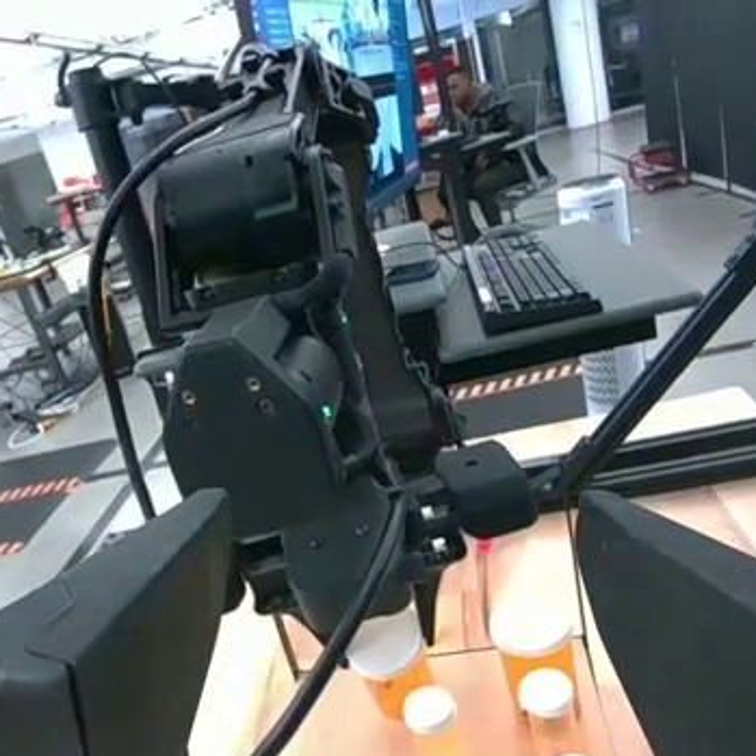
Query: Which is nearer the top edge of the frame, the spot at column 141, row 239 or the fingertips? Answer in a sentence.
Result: The spot at column 141, row 239 is closer to the top edge than the fingertips.
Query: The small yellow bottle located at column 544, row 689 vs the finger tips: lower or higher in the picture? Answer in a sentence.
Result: In the picture, the small yellow bottle located at column 544, row 689 appears lower than the finger tips.
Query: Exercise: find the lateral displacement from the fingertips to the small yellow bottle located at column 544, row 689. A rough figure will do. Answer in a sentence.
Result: Relative to the jaws, the side-to-side position of the small yellow bottle located at column 544, row 689 is 4 inches to the right.
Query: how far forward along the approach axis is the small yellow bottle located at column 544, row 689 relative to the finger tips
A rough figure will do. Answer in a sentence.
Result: Measured along the approach axis, the fingertips are short of the small yellow bottle located at column 544, row 689 by 7 inches.
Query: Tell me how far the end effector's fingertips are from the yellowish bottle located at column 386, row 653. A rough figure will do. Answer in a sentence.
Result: Measured at the fingertips, my distance to the yellowish bottle located at column 386, row 653 is 12 inches.
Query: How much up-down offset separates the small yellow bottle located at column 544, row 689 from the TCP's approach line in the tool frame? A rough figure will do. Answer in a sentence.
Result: The vertical component of the small yellow bottle located at column 544, row 689's offset from the gripper axis, in the wrist image, is 8 inches down.
